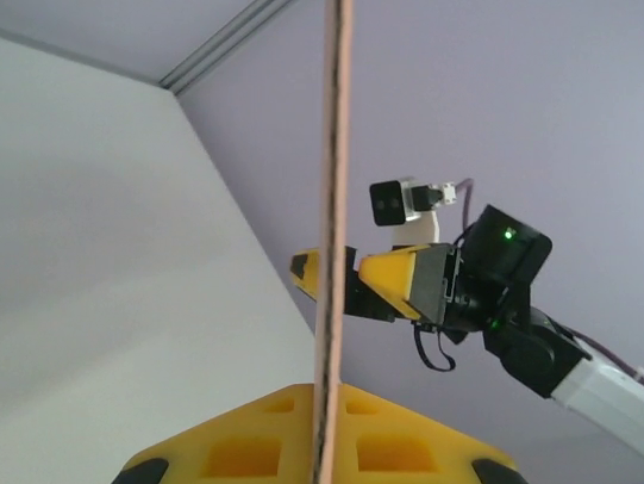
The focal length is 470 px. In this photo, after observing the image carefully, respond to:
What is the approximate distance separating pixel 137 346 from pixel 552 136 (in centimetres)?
69.1

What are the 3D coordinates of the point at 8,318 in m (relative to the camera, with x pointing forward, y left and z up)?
(0.368, 0.256, -0.063)

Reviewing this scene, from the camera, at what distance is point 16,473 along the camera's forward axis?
31.5 centimetres

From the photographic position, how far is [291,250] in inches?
35.53

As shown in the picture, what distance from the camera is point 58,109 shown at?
571 mm

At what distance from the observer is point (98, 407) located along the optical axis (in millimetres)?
400

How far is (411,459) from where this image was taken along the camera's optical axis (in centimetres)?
7.2

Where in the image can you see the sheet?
(335, 188)

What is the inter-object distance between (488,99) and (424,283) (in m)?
0.55

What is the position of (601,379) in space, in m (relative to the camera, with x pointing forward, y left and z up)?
(0.384, -0.225, -0.110)

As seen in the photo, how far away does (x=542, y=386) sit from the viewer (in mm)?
395

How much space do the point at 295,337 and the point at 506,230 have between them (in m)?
0.51

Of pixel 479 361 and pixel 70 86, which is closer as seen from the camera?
pixel 70 86

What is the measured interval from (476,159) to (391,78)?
0.20m

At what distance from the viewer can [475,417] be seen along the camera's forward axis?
0.87 m

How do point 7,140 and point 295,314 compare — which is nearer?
point 7,140

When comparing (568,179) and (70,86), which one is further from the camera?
(568,179)

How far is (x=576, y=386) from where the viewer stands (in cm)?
38.8
